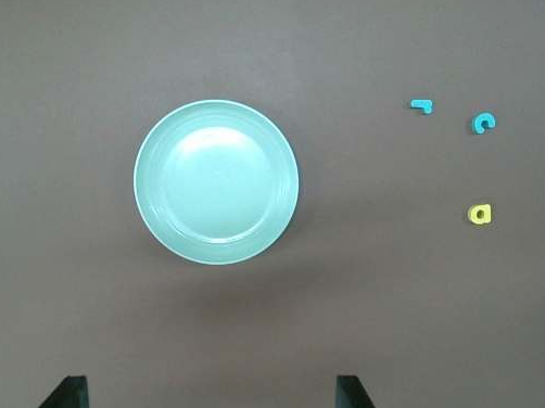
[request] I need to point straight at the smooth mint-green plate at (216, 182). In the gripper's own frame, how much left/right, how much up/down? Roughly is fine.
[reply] Aligning the claw with the smooth mint-green plate at (216, 182) in the tool frame takes 1 in to the left and 3 in up.
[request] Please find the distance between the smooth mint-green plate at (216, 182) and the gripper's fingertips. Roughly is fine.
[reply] The smooth mint-green plate at (216, 182) is 15 in away.
